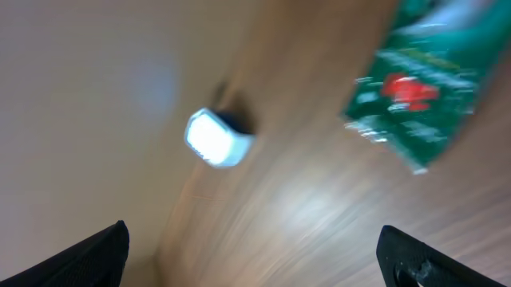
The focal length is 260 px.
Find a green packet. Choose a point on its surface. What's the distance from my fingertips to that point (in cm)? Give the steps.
Where the fingertips would meet: pixel (252, 237), depth ~ 9.5 cm
Green packet: pixel (416, 96), depth ~ 31.3 cm
Forward = object depth - fingertip depth = 31.3 - 9.5 = 21.8 cm
Right of the fingertips ~ 19.9 cm
Down from the fingertips ~ -9.1 cm
Total distance = sqrt(forward**2 + right**2 + down**2) = sqrt(21.8**2 + 19.9**2 + (-9.1)**2) = 30.9 cm
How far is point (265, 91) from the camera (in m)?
0.528
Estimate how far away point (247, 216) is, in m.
0.605
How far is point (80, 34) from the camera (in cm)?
38.6
